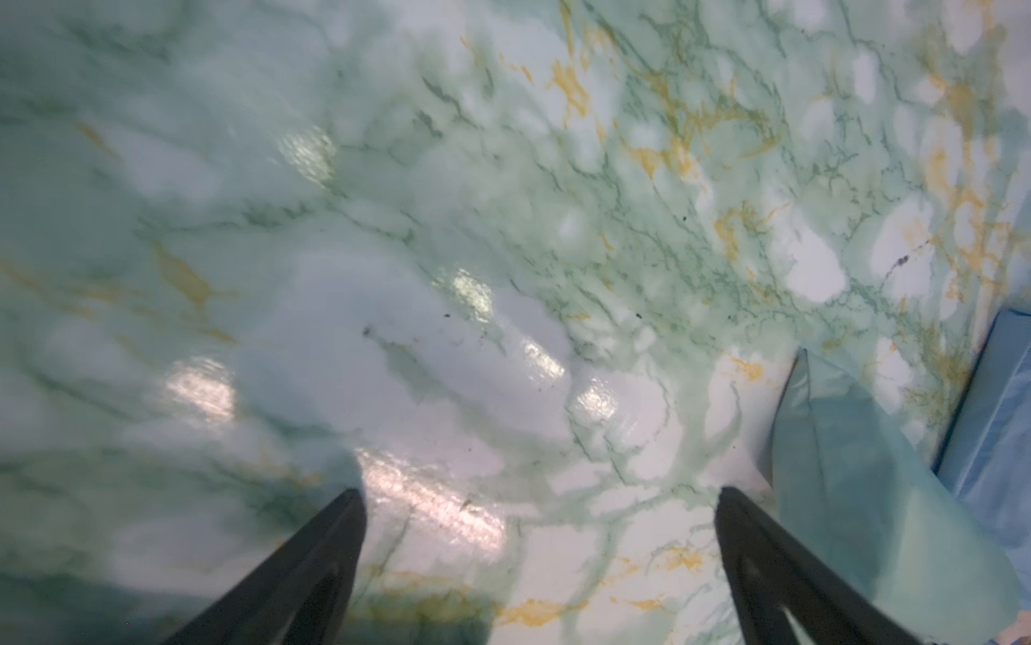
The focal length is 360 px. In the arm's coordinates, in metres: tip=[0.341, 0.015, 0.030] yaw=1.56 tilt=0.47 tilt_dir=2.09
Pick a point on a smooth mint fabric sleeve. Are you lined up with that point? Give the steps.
Smooth mint fabric sleeve: pixel (864, 504)
Going straight down, the gripper lands at: (508, 462)
Offset right in the image ≈ 0.117 m
Offset up in the image ≈ -0.025 m
Image right, in the arm's axes = (cos(yaw), sin(yaw)) = (cos(1.56), sin(1.56)) = (0.011, 1.000)
Image up, in the arm's axes = (-sin(yaw), cos(yaw)) = (-1.000, 0.011)
Move = offset right · image right + offset up · image up = 0.117 · (0.011, 1.000) + (-0.025) · (-1.000, 0.011) = (0.026, 0.117) m
Target = tip + move = (0.341, 0.015) + (0.026, 0.117) = (0.367, 0.132) m
Distance to move = √(0.026² + 0.117²) = 0.120 m
Lined up (within 0.02 m)? 0.120 ≥ 0.02, so no
